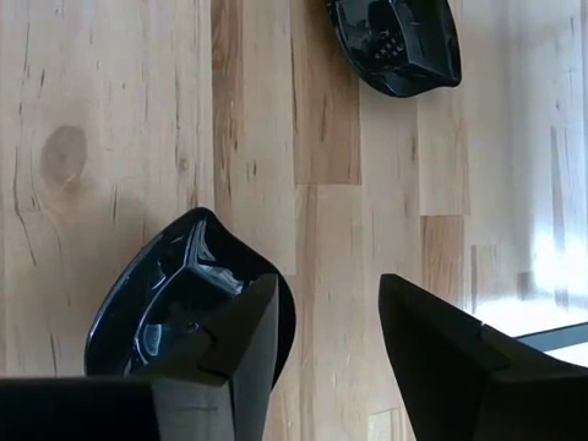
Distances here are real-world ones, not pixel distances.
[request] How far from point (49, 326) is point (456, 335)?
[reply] 16.8 cm
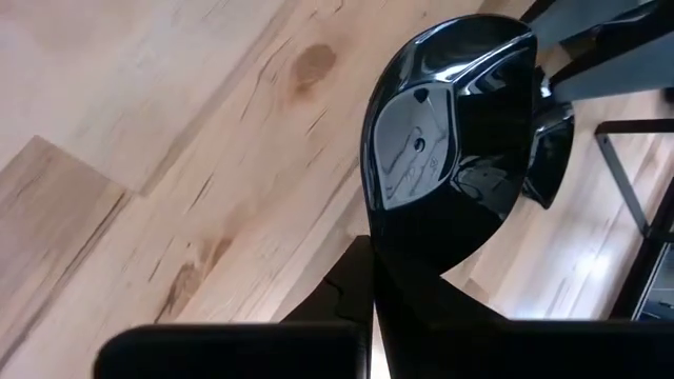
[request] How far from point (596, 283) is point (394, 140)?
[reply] 41.4 cm
